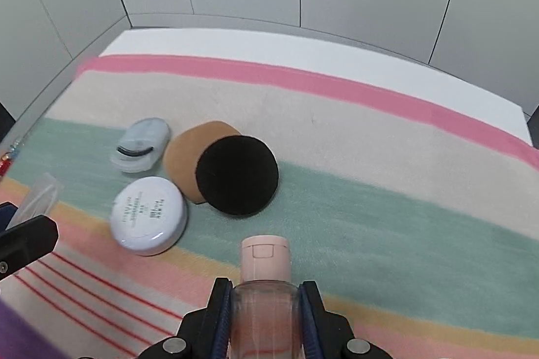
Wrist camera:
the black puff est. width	54 millimetres
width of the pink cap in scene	20 millimetres
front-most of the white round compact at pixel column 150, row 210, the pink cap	The pink cap
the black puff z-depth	192 millimetres
